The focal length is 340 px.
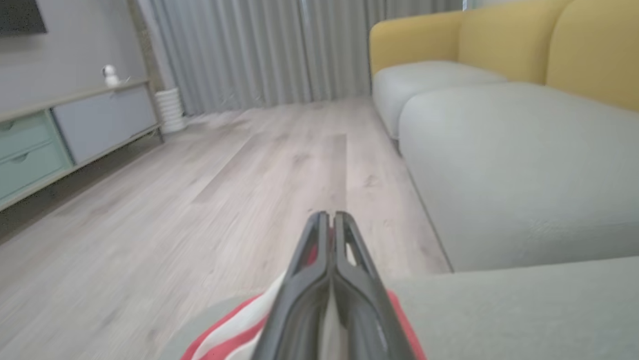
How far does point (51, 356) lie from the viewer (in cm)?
81.7

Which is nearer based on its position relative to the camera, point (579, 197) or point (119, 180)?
point (579, 197)

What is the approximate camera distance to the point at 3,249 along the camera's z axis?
1.385 m

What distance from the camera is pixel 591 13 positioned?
1.093 meters

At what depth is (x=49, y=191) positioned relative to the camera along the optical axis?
2.018 metres

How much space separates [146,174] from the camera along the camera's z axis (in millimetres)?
2048

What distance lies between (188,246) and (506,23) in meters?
1.809

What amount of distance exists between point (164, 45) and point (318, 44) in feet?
5.146

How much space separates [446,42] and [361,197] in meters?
1.714

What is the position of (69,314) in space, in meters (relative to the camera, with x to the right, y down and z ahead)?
(-0.728, 0.389, 0.961)

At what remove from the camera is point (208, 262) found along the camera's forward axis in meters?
1.104

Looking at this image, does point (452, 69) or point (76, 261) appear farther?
point (452, 69)

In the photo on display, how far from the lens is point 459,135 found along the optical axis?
86.3 centimetres

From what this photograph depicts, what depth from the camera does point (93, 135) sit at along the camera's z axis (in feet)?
6.511

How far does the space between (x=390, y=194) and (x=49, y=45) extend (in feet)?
7.567

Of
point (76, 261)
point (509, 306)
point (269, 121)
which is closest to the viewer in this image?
point (509, 306)

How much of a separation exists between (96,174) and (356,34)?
2555mm

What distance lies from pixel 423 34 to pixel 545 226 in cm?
235.2

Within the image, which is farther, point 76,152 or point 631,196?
point 76,152

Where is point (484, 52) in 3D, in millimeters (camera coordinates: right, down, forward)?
(976, -758, 1990)

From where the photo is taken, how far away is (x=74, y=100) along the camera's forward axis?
6.100 ft

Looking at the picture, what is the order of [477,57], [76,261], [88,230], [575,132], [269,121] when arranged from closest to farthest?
[575,132] → [76,261] → [88,230] → [477,57] → [269,121]

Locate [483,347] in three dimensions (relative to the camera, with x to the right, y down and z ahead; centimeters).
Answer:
(13.5, 13.8, 26.5)
